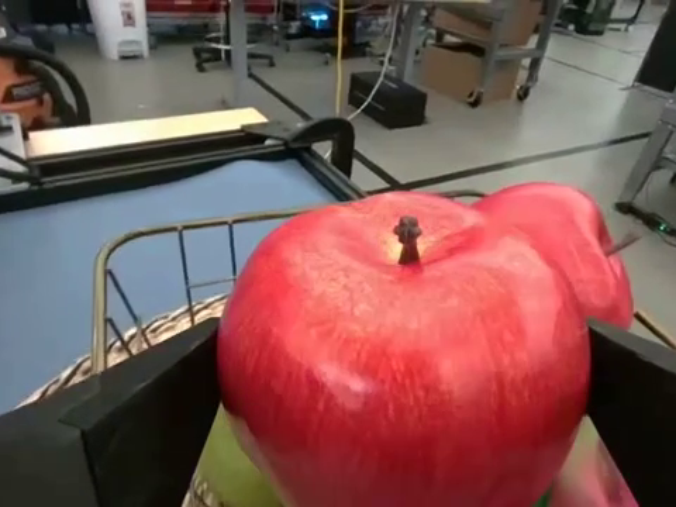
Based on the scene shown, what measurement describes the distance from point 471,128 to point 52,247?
9.591ft

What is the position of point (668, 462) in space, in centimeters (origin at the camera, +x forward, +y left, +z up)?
(7.4, -5.5, -3.5)

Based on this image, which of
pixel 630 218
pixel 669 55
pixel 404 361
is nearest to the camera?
pixel 404 361

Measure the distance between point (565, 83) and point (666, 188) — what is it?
1.985 meters

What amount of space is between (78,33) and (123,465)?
4762 mm

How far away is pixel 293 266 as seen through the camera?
8.3 cm

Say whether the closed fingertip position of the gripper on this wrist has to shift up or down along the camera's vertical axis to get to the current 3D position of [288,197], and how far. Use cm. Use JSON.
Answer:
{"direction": "up", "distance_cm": 7.9}

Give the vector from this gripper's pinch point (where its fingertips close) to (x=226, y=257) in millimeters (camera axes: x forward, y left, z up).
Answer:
(297, 112, 16)

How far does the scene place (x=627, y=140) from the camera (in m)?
3.070

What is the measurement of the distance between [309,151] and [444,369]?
0.517 meters

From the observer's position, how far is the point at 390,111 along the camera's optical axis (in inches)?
110.45

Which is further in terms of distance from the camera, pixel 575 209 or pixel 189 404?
pixel 575 209

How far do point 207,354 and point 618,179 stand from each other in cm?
299.6

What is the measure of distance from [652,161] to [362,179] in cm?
140.8

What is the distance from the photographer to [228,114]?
0.664 metres

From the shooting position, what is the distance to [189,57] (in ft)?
11.950

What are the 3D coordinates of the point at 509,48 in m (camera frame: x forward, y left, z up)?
(3.248, -1.234, 1.476)

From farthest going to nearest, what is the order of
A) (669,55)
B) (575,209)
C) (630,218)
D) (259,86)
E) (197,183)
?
(669,55)
(259,86)
(630,218)
(197,183)
(575,209)

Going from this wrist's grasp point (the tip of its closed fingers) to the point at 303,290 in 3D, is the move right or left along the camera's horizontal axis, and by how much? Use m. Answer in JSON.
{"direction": "left", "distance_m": 0.020}

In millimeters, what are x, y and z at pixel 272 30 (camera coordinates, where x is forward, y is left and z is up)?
(4305, 613, 2096)

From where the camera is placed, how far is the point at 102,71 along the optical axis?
3.205 metres

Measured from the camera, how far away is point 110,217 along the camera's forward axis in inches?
17.15

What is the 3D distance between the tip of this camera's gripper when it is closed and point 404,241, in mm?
33

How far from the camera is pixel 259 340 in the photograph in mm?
78

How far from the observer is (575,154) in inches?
109.63

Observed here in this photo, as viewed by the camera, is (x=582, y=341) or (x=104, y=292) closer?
(x=582, y=341)

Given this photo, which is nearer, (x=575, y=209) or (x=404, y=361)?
(x=404, y=361)
